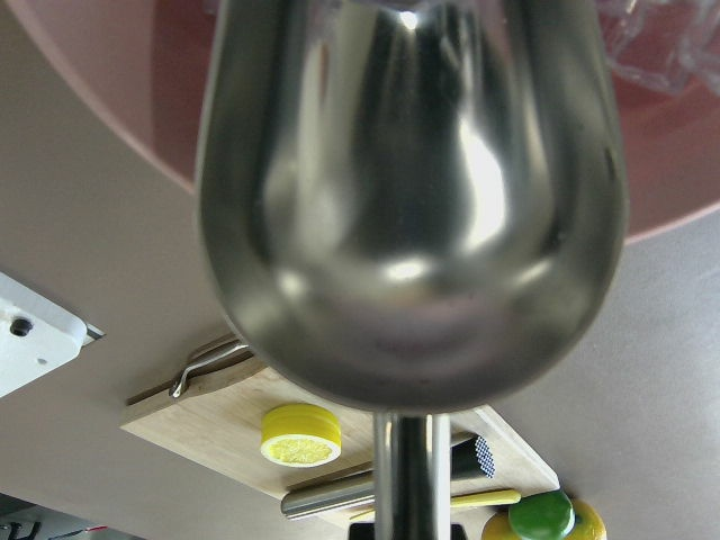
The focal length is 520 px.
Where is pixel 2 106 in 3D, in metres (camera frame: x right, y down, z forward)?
(-0.154, -0.069, 0.222)

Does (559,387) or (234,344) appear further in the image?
(559,387)

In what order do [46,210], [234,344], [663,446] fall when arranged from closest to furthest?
[46,210] → [234,344] → [663,446]

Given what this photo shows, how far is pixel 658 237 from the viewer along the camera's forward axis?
282 millimetres

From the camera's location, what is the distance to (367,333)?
0.394 ft

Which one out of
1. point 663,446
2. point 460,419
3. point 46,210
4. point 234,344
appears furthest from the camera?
point 663,446

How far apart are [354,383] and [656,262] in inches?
9.68

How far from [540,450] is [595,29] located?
17.07 inches

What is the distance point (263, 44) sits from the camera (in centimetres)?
11.1

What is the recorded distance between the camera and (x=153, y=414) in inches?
15.04

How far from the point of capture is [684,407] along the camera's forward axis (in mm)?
420

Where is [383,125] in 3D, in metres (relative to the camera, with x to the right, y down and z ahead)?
(0.004, -0.029, 0.107)

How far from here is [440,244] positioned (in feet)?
0.382

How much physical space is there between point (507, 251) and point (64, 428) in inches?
17.44

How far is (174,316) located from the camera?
1.075 ft

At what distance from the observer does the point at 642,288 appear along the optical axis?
1.026 ft

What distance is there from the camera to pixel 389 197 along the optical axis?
0.373 ft

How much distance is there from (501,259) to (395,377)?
1.43 inches

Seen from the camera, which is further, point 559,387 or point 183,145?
point 559,387

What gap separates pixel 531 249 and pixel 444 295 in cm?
2.3

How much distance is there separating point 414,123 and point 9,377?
14.25 inches

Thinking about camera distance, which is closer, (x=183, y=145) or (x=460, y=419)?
(x=183, y=145)

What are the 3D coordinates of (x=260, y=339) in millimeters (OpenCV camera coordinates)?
(-25, 18, 128)
